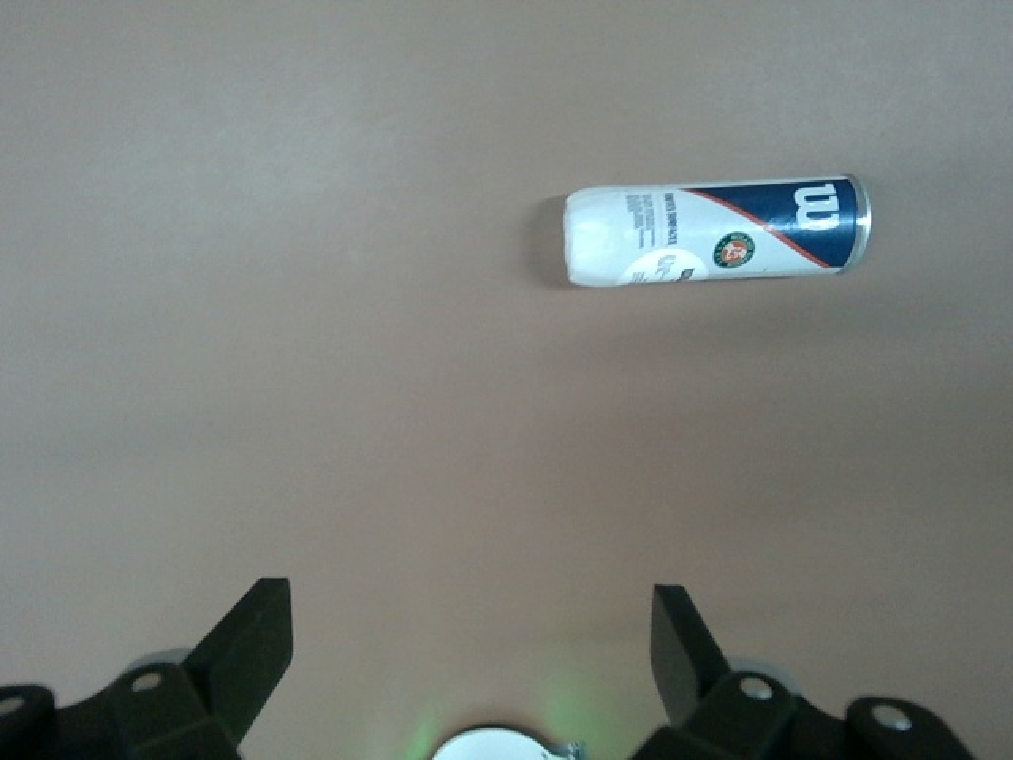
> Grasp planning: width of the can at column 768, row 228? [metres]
approx. 0.068 metres
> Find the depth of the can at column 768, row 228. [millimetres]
approx. 439 millimetres
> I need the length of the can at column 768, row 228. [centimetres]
approx. 22.1 centimetres
